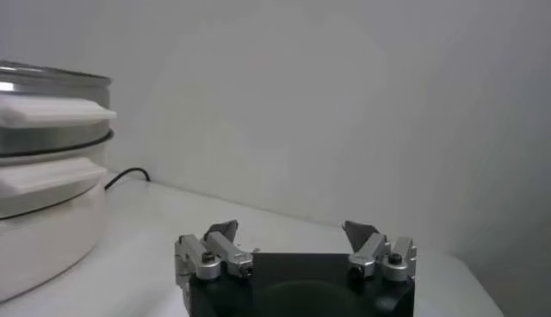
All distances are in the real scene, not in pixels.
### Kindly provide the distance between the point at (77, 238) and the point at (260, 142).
Straight line: 32.3 cm.

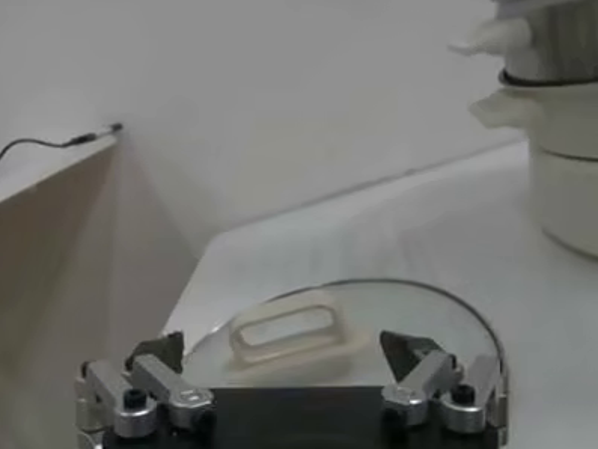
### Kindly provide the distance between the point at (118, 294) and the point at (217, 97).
Straight line: 40.3 cm.

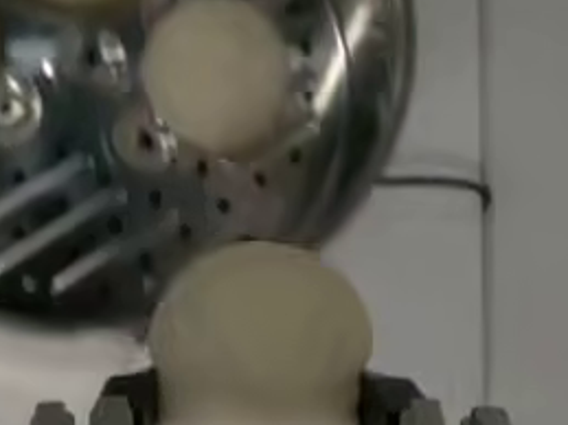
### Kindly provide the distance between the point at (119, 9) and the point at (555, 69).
Straight line: 39.8 cm.

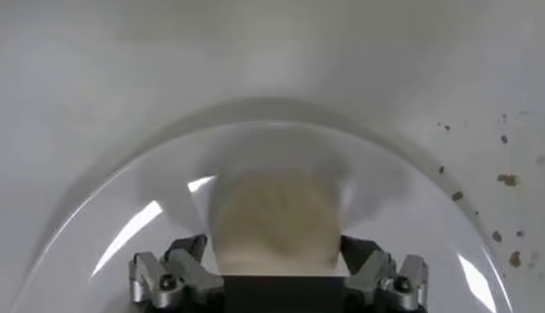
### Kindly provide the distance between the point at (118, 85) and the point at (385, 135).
Straight line: 19.4 cm.

